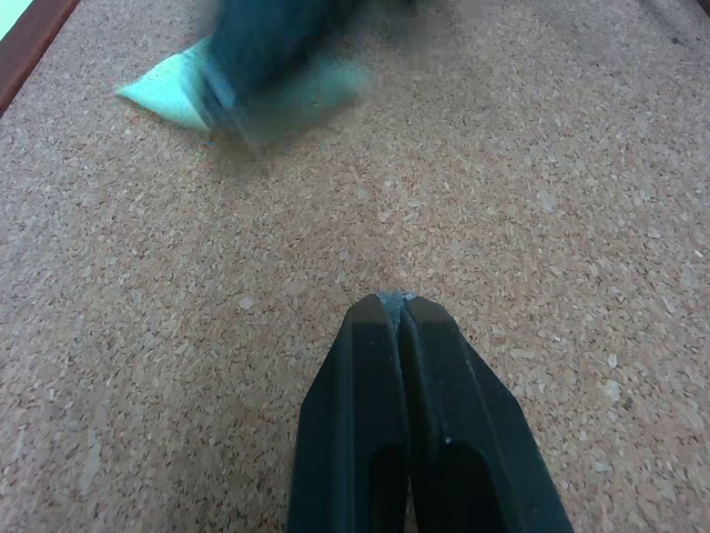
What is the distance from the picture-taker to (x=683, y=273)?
0.112 meters

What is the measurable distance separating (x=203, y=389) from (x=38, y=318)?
0.049 metres

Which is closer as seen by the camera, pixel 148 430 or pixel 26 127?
pixel 148 430

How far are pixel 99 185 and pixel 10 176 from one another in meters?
0.030

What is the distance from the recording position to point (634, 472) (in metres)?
0.089

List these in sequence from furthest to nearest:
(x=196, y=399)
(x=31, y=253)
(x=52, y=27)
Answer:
(x=52, y=27)
(x=31, y=253)
(x=196, y=399)

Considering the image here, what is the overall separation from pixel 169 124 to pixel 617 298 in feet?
0.473

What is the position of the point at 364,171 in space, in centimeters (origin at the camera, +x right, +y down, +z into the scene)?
(0.3, -2.9, 13.2)

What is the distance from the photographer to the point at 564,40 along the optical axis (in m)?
0.164

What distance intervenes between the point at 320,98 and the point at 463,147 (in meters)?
0.052

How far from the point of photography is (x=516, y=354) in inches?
4.01

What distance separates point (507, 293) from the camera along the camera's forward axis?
4.33 inches

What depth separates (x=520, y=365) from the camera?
101 millimetres

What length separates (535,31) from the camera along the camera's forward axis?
0.551 ft

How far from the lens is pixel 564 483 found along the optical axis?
88 mm

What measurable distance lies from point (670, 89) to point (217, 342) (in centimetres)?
16.8

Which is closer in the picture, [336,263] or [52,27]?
[336,263]

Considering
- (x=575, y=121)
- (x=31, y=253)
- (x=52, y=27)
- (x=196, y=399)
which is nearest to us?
(x=196, y=399)

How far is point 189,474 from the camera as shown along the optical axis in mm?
90

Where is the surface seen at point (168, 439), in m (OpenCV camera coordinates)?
(-0.041, 0.037, 0.094)

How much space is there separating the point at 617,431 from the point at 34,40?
23.6 centimetres

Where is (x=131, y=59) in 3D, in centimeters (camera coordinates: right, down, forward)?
(-8.6, -8.0, 16.6)
